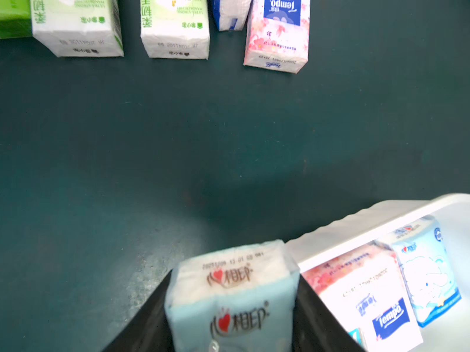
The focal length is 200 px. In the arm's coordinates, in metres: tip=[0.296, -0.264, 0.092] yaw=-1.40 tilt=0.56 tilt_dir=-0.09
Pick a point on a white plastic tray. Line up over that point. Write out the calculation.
White plastic tray: pixel (467, 215)
Where the gripper would land: (235, 282)
Offset right in the image ≈ 0.181 m
Offset up in the image ≈ 0.022 m
Image right, in the arm's axes = (cos(yaw), sin(yaw)) = (cos(-1.40), sin(-1.40)) = (0.170, -0.985)
Image up, in the arm's axes = (-sin(yaw), cos(yaw)) = (0.985, 0.170)
Move = offset right × image right + offset up × image up = 0.181 × (0.170, -0.985) + 0.022 × (0.985, 0.170) = (0.052, -0.175) m
New position = tip + move = (0.296, -0.264) + (0.052, -0.175) = (0.348, -0.439) m
Distance to move = √(0.052² + (-0.175)²) = 0.183 m
Lined up before moving (within 0.02 m)? 0.183 ≥ 0.02, so no
